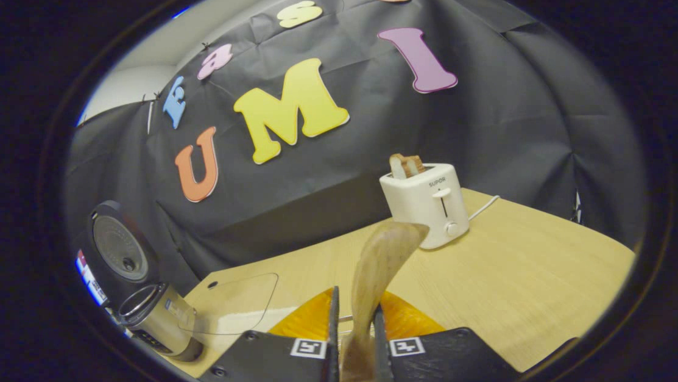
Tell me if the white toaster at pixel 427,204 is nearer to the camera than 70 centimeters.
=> yes
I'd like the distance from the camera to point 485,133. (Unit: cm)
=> 50.7 centimeters
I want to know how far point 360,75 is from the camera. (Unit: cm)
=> 51.1 centimeters
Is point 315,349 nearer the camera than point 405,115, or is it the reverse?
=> point 315,349
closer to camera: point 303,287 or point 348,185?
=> point 303,287
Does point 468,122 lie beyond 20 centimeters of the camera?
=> yes
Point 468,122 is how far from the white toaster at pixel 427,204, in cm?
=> 39.6 centimeters
